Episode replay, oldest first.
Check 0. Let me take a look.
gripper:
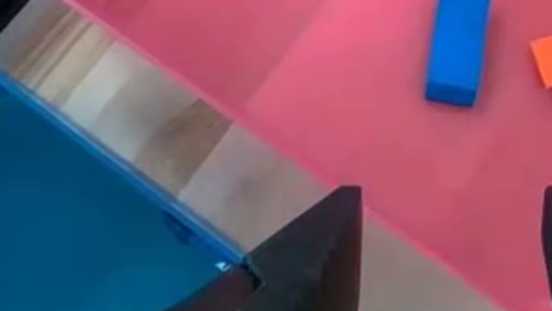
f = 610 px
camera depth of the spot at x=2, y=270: 25 centimetres
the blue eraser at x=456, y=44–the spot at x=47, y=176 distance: 16 centimetres
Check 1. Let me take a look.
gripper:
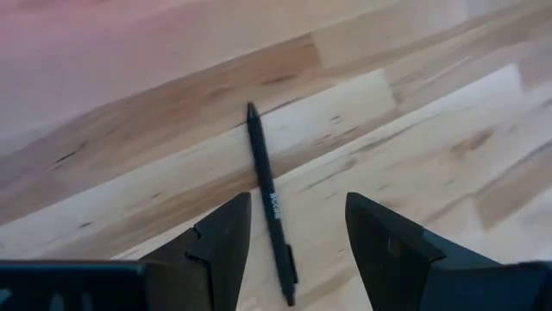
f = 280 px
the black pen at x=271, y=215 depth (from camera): 20 centimetres
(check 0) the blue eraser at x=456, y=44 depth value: 23 centimetres
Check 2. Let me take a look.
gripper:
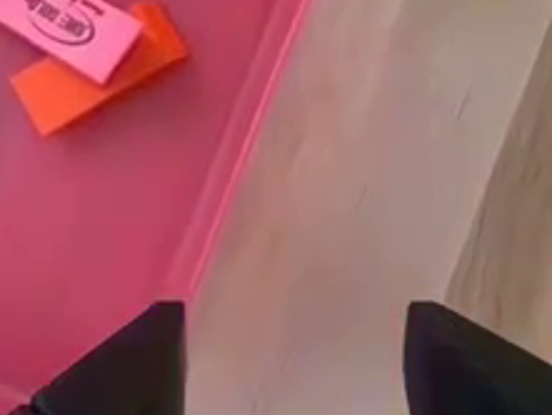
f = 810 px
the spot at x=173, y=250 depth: 24 centimetres
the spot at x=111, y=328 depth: 24 centimetres
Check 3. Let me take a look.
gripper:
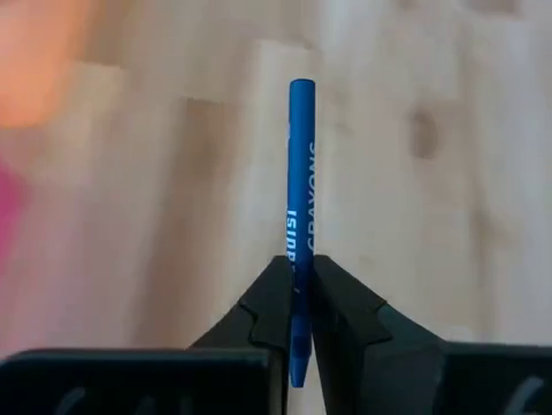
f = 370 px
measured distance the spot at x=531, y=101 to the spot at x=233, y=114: 19 centimetres
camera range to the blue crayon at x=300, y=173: 10 centimetres
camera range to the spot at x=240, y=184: 21 centimetres
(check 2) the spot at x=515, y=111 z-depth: 25 centimetres
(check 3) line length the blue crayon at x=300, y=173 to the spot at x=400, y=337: 5 centimetres
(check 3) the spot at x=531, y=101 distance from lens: 24 centimetres
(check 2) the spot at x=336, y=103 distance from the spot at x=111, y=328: 10 centimetres
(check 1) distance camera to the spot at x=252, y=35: 20 centimetres
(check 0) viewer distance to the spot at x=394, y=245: 23 centimetres
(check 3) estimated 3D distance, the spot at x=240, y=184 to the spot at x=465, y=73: 16 centimetres
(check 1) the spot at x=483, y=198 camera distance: 25 centimetres
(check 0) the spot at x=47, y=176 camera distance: 25 centimetres
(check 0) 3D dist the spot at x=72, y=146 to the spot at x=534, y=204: 18 centimetres
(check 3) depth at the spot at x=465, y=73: 24 centimetres
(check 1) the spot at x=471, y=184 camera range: 25 centimetres
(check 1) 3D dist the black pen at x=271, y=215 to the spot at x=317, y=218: 4 centimetres
